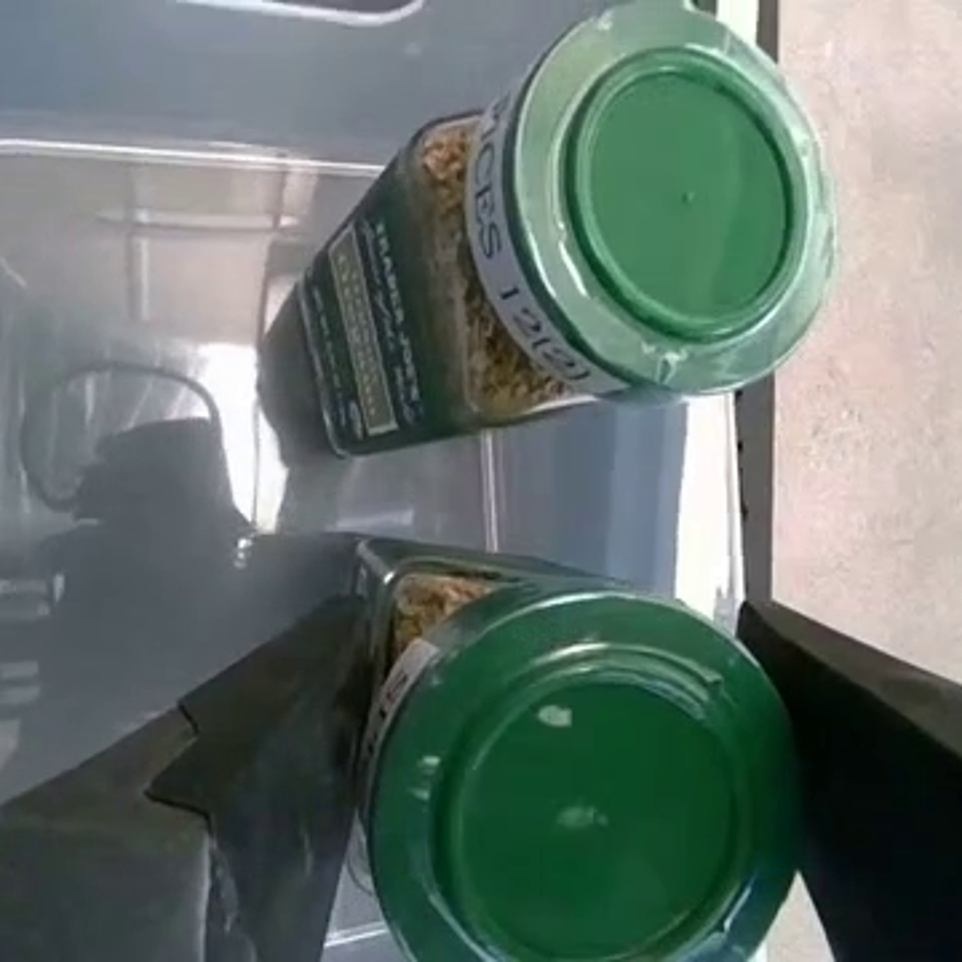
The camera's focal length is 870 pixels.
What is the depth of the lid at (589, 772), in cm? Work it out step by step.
Physical span: about 4.0 cm
Opposite edges: (380, 772), (792, 772)
Apparent span = 792 - 380 = 412 px
Depth = focal length * physical span / apparent span = 870 * 4.0 / 412 = 8.4 cm
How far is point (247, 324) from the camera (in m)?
0.19
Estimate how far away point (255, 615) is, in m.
0.19
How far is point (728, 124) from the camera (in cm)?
9.5
